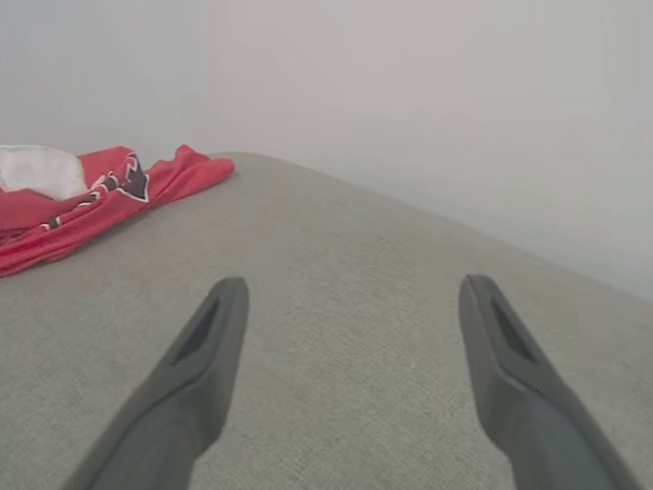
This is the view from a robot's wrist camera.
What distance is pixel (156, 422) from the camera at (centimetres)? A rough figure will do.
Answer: roughly 8 centimetres
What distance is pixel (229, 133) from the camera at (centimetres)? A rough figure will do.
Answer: roughly 85 centimetres
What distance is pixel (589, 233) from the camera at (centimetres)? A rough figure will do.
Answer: roughly 53 centimetres
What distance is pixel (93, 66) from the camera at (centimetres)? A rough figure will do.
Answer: roughly 92 centimetres
